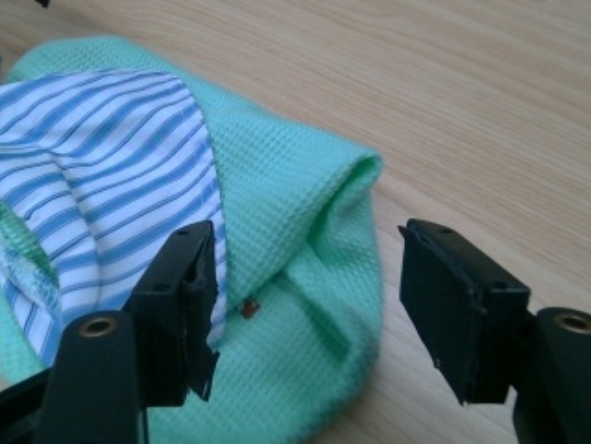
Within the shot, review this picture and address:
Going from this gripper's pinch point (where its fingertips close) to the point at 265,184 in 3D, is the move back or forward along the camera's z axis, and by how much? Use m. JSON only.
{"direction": "forward", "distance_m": 0.023}

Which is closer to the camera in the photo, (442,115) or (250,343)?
(250,343)

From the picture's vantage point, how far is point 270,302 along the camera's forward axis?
0.134m

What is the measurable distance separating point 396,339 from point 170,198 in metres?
0.089

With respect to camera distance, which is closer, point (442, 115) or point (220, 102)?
point (220, 102)

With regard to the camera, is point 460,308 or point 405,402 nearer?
point 460,308

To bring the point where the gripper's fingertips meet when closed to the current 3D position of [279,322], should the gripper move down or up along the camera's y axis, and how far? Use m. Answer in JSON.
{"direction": "down", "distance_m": 0.024}

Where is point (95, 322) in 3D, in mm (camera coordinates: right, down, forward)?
(-33, 16, 63)

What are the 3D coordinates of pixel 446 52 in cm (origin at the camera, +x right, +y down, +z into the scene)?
(7.5, -8.5, 20.6)

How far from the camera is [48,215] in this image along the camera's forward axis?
0.378 ft

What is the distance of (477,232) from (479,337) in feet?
0.300

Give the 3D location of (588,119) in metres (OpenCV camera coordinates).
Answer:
(0.129, -0.045, 0.183)

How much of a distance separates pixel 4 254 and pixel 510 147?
19.4 cm

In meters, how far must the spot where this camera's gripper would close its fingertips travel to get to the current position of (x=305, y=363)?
0.036

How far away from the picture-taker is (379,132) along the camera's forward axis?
17.7 centimetres

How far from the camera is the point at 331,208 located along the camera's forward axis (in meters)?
0.134

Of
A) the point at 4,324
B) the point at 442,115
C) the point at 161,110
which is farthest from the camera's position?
the point at 442,115

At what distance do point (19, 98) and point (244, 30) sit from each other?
11.8 cm

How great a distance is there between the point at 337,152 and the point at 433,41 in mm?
118

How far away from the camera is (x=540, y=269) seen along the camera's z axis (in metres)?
0.146

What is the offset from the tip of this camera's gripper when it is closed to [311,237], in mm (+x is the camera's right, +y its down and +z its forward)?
(2, -3, 25)

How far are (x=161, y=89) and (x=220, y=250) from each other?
7.1cm

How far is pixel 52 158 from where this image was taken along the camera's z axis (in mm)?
134

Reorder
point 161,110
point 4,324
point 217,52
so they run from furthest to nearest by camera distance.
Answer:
point 217,52 > point 161,110 > point 4,324

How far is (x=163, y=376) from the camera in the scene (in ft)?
0.226

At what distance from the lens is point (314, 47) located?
207 mm

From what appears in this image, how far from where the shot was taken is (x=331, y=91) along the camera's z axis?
19.0cm
